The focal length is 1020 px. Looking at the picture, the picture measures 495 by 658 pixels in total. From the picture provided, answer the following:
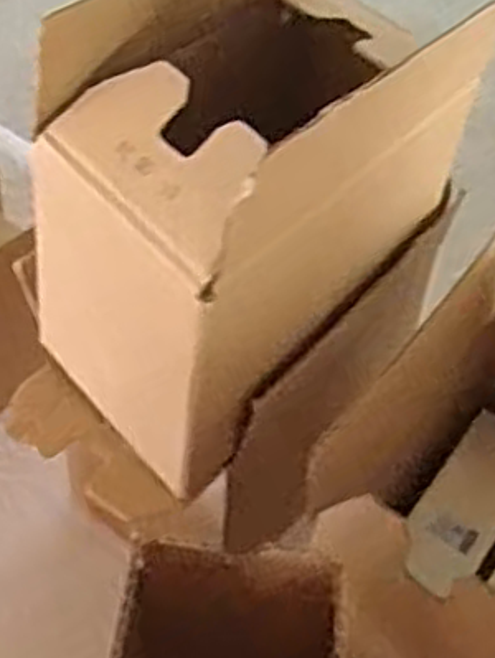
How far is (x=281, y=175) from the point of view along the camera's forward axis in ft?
1.34

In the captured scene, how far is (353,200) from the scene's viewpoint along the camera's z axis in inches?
20.10

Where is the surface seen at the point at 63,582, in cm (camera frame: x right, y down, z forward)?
(-11.7, 16.0, 67.8)

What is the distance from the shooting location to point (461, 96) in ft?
1.77

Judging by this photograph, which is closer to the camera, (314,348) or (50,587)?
(314,348)

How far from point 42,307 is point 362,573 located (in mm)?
230

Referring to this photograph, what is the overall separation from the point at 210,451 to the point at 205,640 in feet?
0.32

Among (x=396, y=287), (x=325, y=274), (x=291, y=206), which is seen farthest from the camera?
(x=396, y=287)

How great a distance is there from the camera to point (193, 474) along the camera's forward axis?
0.55 meters

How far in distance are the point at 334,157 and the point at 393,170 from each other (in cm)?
9.8

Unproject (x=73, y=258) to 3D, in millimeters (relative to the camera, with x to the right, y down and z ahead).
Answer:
(-95, -39, 559)

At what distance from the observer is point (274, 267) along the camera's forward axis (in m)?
0.47

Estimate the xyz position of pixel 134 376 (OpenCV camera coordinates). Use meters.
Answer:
(-0.065, 0.027, 0.594)

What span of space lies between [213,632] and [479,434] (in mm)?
298

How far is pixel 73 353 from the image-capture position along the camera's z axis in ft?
1.96

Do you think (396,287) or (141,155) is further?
(396,287)

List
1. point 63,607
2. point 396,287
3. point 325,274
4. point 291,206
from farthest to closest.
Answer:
point 63,607 → point 396,287 → point 325,274 → point 291,206

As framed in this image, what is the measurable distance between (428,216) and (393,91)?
0.18 meters

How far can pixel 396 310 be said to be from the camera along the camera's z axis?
60.8 centimetres

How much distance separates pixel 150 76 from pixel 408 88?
0.12m

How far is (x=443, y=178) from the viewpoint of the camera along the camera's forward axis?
1.975 ft

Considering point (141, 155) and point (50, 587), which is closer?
point (141, 155)

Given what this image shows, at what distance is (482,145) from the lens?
7.086ft
